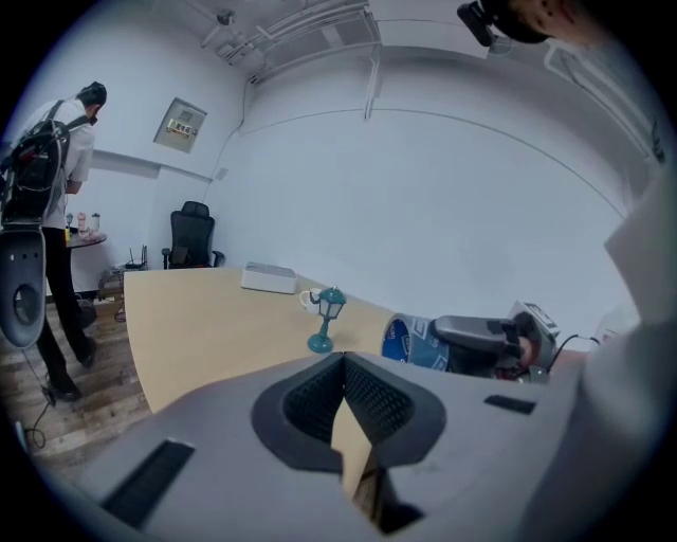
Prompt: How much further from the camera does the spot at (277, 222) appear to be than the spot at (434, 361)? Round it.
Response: 1.11m

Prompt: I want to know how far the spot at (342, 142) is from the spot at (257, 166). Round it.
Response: 0.92m

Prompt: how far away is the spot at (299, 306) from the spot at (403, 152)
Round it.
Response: 1.11m

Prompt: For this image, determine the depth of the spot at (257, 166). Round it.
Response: 1.34m

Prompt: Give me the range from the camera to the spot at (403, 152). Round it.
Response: 0.85m

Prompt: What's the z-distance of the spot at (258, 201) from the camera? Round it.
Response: 1.34m

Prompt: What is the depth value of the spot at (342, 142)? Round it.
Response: 1.00m

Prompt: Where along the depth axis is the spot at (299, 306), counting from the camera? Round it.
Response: 0.68m

